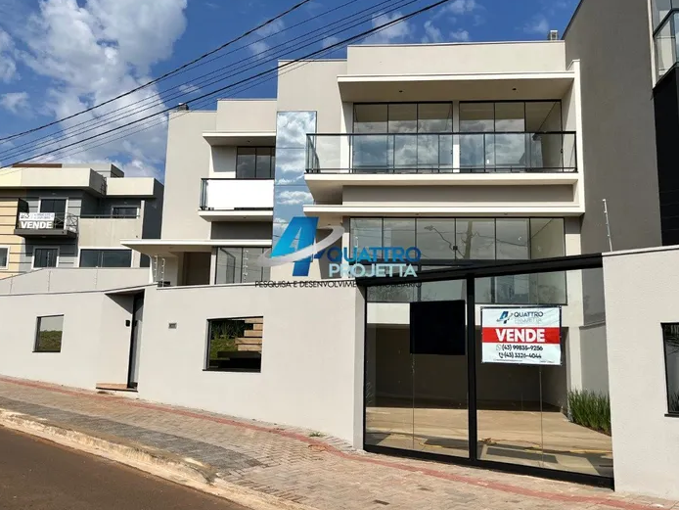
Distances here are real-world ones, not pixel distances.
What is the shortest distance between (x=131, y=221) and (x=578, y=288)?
31.3 m

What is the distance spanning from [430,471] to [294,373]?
13.5 ft

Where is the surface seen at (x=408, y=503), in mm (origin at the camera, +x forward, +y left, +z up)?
(7325, -825, -2975)

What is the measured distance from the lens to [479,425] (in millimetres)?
9313

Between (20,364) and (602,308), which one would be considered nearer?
(602,308)

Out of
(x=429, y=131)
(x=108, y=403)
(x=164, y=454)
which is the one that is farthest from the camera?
(x=429, y=131)

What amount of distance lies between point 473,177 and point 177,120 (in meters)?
12.8

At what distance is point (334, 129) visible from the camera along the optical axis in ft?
66.6

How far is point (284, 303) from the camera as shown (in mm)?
12839

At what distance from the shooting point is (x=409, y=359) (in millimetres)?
10628

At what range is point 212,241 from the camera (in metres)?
22.6

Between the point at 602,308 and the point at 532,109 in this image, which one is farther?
the point at 532,109

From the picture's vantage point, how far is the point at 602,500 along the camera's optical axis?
742 cm

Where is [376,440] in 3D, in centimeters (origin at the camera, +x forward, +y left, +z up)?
(1074, -64, -327)

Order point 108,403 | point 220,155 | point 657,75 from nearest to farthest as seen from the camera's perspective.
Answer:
point 657,75, point 108,403, point 220,155

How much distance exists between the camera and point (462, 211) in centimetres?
1802

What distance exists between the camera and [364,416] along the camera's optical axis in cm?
1087

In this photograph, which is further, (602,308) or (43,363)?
(43,363)

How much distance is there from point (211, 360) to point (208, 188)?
946 cm

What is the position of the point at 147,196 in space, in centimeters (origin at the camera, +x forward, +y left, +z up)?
(4087, 1289, 394)

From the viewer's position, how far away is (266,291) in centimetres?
1325

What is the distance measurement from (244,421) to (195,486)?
4.70 metres

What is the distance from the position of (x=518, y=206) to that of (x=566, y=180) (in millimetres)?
1516
